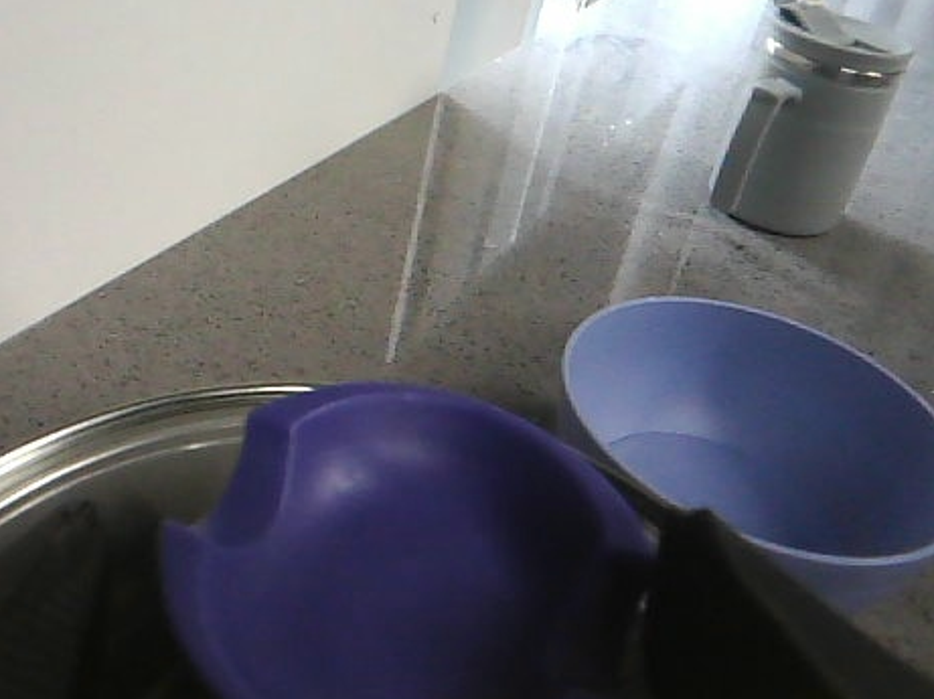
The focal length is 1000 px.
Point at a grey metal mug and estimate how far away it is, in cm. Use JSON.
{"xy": [805, 134], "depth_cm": 60.4}
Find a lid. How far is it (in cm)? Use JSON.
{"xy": [845, 43], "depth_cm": 61.2}
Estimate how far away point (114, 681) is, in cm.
14.3
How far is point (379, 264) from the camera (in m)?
0.541
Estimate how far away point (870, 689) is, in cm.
7.8
